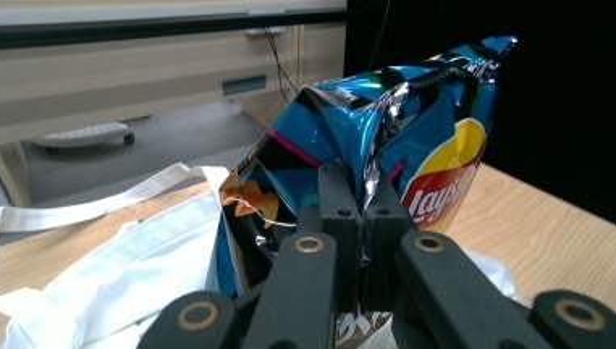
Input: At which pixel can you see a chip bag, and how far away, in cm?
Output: <388, 159>, 12.4 centimeters
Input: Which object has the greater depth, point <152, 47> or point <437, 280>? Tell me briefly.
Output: Looks like point <152, 47>.
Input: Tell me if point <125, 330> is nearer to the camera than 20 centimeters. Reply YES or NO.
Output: NO.
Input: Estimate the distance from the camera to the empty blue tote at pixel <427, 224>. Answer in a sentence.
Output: I can't see the empty blue tote here.
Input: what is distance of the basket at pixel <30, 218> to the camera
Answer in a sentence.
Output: I don't see any basket in this image.
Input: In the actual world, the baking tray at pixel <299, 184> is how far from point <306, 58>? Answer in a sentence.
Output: I can't find the baking tray in this picture.
